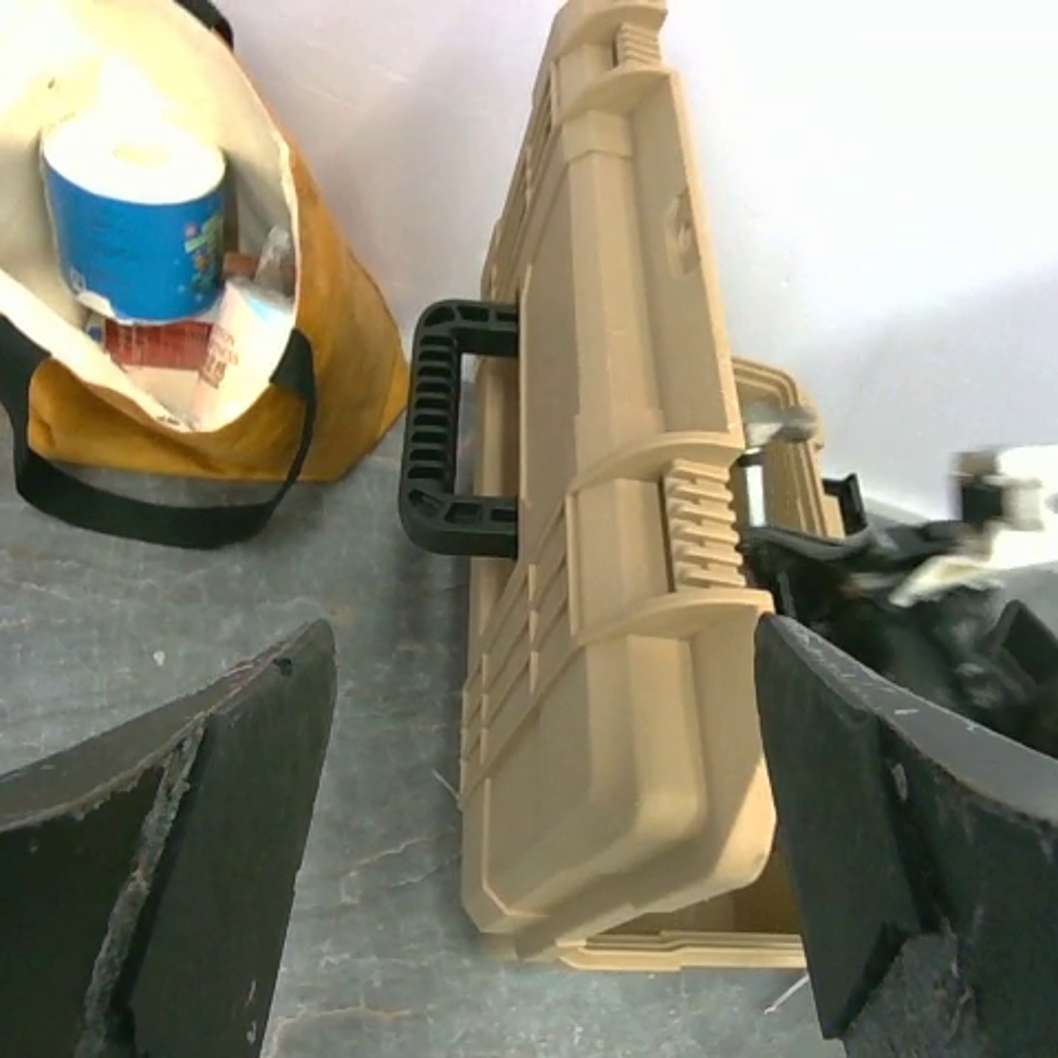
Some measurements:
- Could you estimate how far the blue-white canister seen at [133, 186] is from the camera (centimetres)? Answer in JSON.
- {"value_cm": 56.1}
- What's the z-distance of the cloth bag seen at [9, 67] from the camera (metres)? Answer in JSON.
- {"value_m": 0.502}
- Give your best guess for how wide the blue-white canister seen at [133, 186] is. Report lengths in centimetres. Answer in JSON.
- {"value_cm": 11.1}
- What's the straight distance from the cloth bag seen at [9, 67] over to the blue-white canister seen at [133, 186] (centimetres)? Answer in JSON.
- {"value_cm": 8.7}
